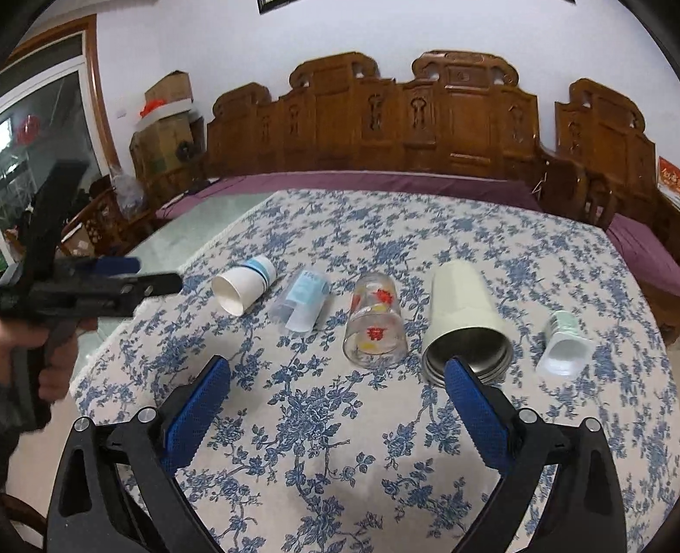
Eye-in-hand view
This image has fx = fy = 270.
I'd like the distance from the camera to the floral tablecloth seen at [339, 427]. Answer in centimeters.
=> 23.2 centimeters.
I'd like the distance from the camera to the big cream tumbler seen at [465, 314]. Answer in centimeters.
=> 21.3 centimeters.
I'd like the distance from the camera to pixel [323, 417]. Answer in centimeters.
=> 24.2 centimeters.
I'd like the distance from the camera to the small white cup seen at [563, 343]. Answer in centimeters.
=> 20.5 centimeters.
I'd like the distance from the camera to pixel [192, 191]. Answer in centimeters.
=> 151.9 centimeters.
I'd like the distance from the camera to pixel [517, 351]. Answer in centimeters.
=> 26.3 centimeters.
